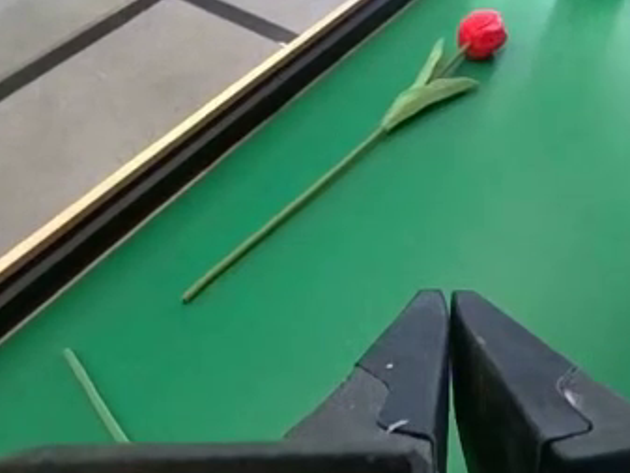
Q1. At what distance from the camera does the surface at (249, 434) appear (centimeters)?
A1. 30.9 centimeters

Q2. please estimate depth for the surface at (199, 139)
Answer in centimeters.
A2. 41.9 centimeters

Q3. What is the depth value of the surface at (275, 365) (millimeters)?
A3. 330 millimeters

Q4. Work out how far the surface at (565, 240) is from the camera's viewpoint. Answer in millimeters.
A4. 368 millimeters

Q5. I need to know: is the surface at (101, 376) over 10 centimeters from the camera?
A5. yes

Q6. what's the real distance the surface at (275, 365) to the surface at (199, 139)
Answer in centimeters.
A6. 17.1 centimeters

